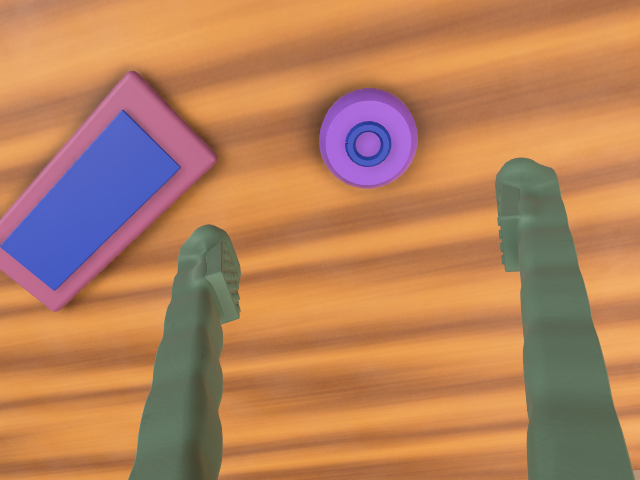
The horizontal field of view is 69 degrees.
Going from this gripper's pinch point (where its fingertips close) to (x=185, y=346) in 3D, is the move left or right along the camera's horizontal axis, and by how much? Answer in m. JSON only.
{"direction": "left", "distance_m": 0.047}

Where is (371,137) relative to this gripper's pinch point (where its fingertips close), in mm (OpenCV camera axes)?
(14, -50, 83)

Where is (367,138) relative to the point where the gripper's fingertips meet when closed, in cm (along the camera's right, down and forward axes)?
(1.2, -5.0, 8.4)

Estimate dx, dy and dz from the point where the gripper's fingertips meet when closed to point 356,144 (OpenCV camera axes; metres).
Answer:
(0.006, -0.047, 0.086)

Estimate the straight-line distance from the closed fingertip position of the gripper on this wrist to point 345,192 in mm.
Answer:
119

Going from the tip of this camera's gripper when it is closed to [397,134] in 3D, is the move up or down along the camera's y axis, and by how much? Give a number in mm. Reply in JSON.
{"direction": "up", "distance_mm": 52}

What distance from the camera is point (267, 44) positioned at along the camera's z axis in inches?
10.09

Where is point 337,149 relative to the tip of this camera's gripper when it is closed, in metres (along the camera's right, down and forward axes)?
(-0.005, -0.045, 0.088)

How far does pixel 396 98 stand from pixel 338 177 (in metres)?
0.055

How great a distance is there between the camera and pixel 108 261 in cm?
31.6

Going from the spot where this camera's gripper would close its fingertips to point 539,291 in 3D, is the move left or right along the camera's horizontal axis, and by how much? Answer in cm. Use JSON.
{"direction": "right", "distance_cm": 3.0}

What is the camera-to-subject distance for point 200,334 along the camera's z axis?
0.115 m

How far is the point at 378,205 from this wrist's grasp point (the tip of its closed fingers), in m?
0.122

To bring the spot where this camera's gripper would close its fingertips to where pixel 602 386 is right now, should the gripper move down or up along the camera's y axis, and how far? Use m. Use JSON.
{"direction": "down", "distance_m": 0.029}

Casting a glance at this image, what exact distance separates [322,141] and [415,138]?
2.05 inches

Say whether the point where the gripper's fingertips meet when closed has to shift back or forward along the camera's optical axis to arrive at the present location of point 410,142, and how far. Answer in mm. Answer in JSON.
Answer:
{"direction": "forward", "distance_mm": 83}

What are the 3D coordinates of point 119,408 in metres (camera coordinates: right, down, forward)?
(-0.168, 0.142, 0.388)

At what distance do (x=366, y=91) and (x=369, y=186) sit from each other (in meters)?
0.053

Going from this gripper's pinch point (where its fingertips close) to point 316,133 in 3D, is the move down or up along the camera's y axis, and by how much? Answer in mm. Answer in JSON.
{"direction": "up", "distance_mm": 57}

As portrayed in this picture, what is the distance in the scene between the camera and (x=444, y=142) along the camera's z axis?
0.272 metres
